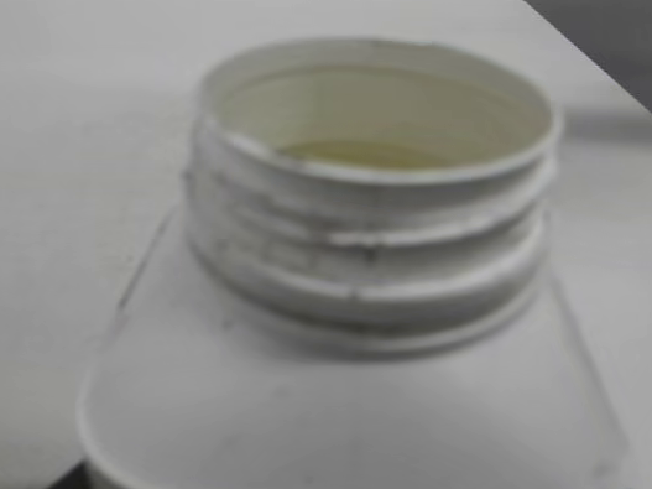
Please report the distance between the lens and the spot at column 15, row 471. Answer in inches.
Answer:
5.8 in
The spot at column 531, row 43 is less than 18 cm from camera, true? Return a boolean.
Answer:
false
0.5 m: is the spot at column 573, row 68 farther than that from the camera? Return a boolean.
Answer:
false
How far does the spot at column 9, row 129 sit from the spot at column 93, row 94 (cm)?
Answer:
5.3 cm
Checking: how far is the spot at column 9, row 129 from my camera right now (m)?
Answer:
0.284 m
